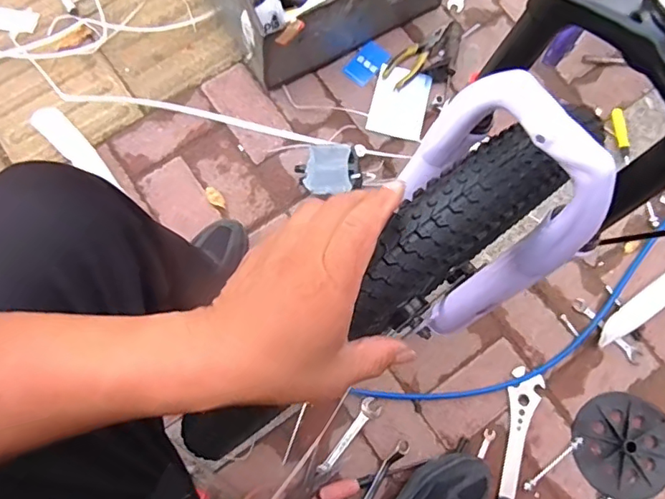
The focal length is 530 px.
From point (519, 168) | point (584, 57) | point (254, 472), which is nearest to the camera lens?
point (519, 168)

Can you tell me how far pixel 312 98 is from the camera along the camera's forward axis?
100.9 centimetres

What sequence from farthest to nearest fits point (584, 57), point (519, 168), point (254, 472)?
point (584, 57), point (254, 472), point (519, 168)

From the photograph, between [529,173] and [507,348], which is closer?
[529,173]

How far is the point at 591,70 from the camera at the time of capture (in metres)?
1.052

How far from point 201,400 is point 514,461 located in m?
0.735

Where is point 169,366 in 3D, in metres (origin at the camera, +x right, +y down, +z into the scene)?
(-0.092, 0.066, 0.293)

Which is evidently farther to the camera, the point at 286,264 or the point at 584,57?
the point at 584,57

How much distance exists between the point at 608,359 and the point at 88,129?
1.011 m

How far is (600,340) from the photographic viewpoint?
91.8 centimetres

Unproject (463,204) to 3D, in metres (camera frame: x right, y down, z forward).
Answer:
(0.092, -0.031, 0.373)

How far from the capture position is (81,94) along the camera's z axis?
0.974 metres

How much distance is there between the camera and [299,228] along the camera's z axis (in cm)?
33.1

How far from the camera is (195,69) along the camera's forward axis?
100.7 centimetres

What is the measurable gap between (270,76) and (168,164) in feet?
0.810

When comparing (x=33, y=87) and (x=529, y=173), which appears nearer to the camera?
(x=529, y=173)

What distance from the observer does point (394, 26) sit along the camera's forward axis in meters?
1.030

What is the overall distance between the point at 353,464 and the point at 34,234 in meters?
0.627

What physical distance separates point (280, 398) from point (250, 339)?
0.127 feet

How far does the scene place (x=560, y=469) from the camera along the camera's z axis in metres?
0.878

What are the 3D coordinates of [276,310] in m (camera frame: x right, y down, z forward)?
(-0.032, 0.035, 0.302)

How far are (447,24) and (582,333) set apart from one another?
2.097 ft

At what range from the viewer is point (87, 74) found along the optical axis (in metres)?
0.985
